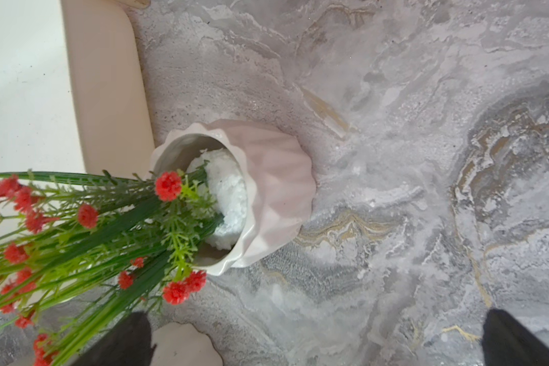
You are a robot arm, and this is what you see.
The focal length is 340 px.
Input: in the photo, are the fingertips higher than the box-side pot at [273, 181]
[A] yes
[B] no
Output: B
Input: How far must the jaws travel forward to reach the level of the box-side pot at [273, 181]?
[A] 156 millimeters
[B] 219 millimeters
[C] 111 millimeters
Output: C
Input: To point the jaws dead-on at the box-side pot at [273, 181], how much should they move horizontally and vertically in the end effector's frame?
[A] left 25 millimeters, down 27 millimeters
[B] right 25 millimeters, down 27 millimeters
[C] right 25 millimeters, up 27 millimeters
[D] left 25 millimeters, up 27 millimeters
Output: A
